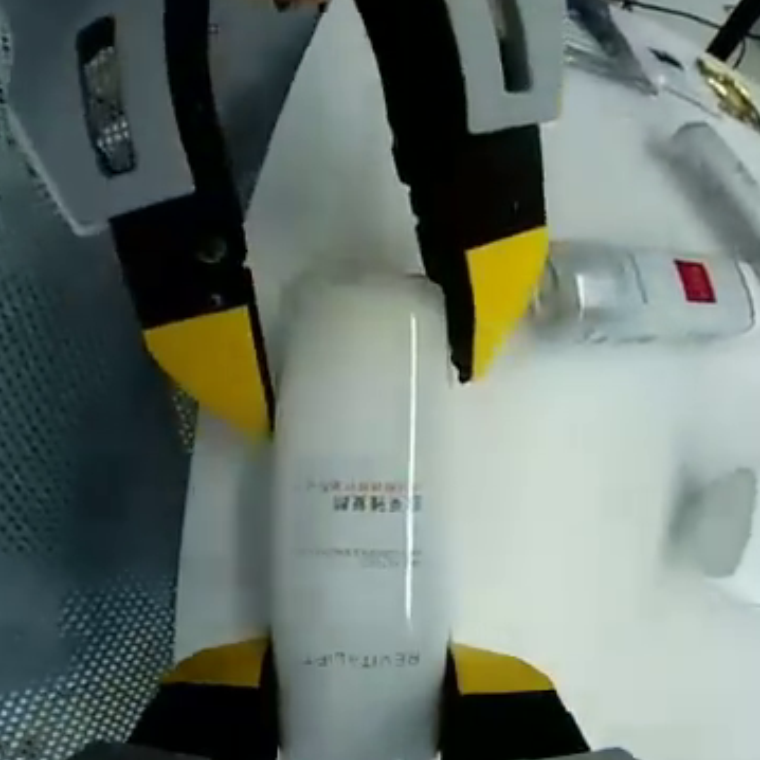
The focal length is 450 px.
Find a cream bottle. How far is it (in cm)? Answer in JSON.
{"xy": [360, 610], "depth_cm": 8.3}
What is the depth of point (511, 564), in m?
0.124
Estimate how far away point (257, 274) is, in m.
0.136
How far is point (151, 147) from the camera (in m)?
0.053
